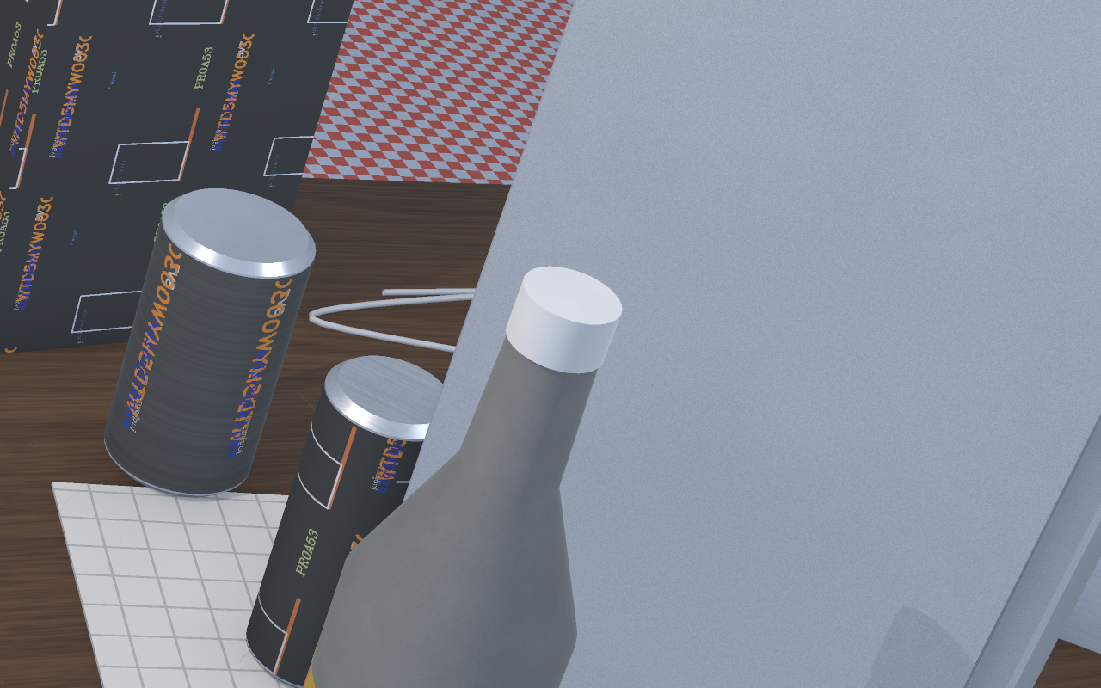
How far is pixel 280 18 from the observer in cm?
114.5

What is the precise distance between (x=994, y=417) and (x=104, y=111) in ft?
1.525

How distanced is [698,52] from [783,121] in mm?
35

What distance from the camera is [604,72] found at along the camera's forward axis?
841mm

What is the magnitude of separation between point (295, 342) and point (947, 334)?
50.0 centimetres

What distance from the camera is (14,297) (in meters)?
1.152

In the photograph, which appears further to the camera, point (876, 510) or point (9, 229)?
point (9, 229)

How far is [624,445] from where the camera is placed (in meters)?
0.887

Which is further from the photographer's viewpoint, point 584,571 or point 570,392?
point 584,571

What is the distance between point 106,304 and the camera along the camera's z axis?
1.186 meters

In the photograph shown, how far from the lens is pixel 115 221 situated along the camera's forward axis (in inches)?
45.66

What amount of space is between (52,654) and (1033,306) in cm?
42.2

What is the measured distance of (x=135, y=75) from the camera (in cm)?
111.7

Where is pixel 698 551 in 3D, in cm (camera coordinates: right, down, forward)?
(5.1, 7.2, 88.9)

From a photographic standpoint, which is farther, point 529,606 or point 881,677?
point 881,677

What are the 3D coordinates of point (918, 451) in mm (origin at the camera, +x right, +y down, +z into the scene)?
(120, 35, 839)

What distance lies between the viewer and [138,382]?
1.093 meters
